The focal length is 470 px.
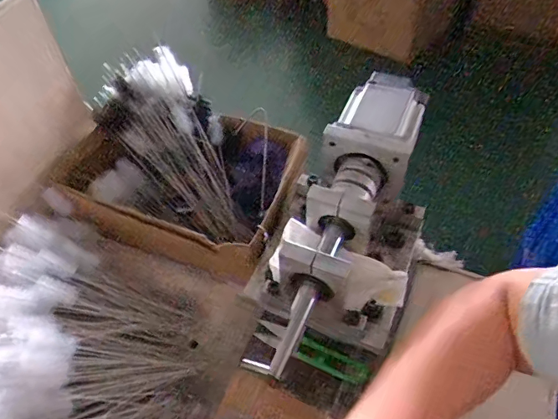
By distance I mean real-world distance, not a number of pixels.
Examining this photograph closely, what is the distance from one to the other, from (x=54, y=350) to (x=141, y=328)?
10.4 centimetres

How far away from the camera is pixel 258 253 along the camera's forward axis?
50.0 centimetres

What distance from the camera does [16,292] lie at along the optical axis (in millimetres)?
431

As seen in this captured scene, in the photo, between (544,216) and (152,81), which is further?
(152,81)

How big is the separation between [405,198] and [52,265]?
38.0cm

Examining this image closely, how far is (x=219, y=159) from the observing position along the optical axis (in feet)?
2.00

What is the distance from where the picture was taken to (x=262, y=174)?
1.981ft

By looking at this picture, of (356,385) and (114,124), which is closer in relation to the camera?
(356,385)

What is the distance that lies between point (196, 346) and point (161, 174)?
223mm

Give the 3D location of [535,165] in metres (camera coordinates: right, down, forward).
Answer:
(0.235, -0.040, 0.446)

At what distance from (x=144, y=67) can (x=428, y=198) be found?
388 mm

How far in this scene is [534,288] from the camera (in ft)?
1.11

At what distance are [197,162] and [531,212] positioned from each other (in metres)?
0.39

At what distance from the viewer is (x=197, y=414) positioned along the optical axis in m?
0.43

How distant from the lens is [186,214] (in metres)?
0.59

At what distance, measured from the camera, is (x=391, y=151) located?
18.07 inches

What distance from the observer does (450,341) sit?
0.36 meters

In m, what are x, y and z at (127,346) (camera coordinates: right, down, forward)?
(-0.155, 0.140, 0.475)

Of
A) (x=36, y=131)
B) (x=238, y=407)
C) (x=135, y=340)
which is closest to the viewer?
(x=238, y=407)

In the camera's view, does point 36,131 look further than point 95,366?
Yes

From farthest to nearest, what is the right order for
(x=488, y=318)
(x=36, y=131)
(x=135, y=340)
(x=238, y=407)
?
(x=36, y=131)
(x=135, y=340)
(x=238, y=407)
(x=488, y=318)

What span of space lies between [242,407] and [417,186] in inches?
10.92

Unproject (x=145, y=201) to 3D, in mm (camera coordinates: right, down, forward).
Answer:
(-171, -10, 597)
